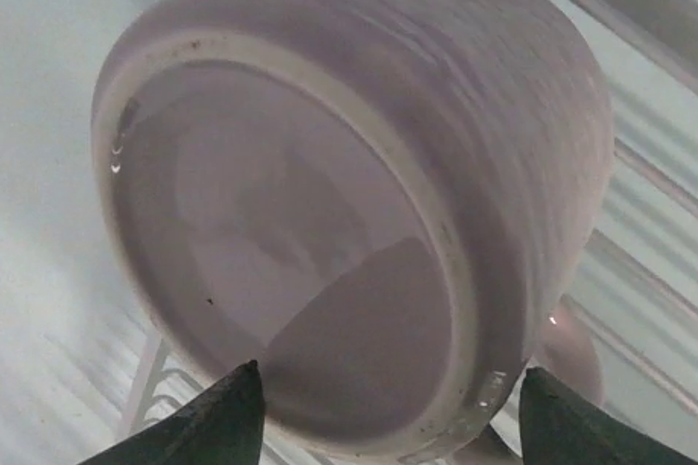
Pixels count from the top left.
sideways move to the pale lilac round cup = 0.005 metres left
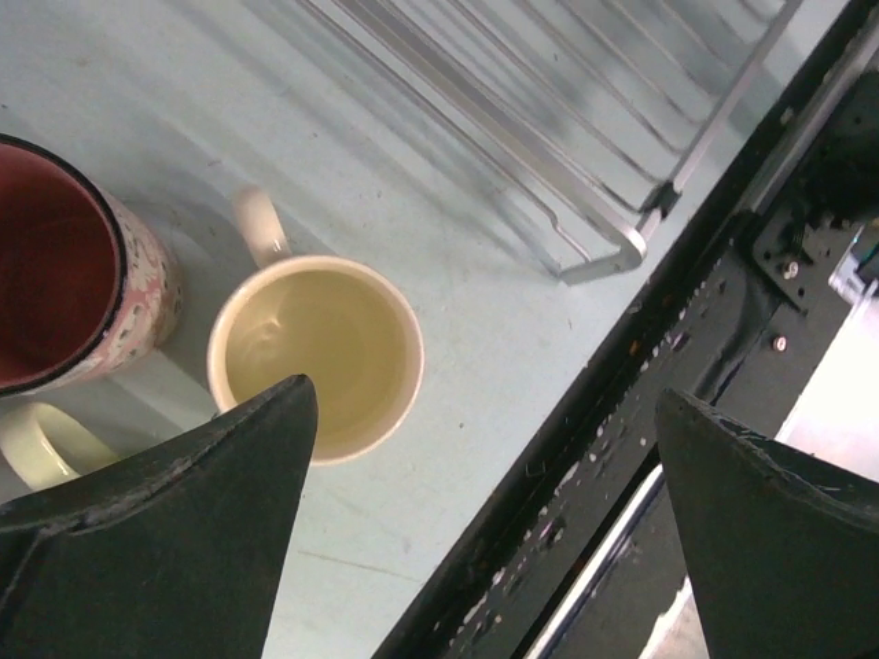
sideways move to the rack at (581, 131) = 0.063 metres right
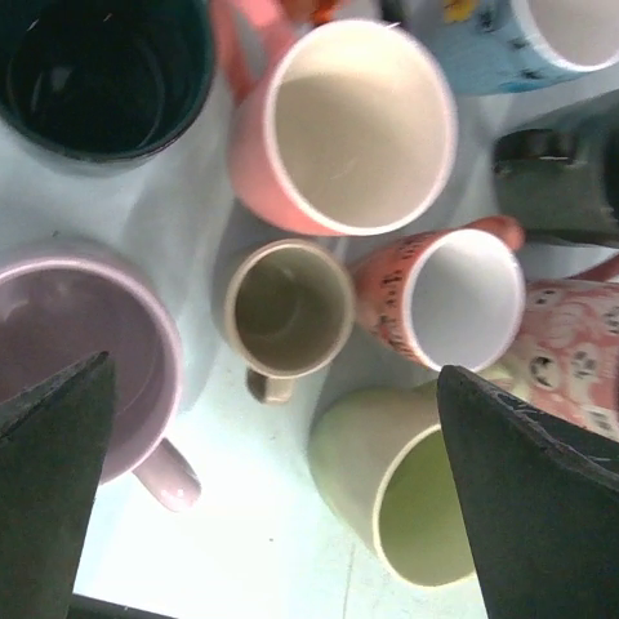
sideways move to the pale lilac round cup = 0.107 metres left
